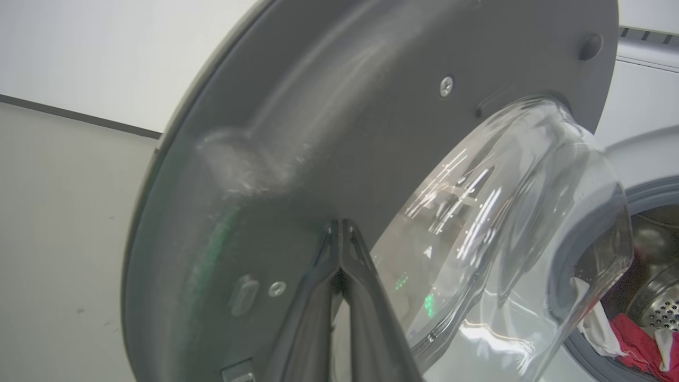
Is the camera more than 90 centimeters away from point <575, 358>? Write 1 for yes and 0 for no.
0
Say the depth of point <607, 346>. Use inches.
approximately 14.9 inches
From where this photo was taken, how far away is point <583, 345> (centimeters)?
approximately 38.7 centimeters
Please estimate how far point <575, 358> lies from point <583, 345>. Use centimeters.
approximately 3.2 centimeters
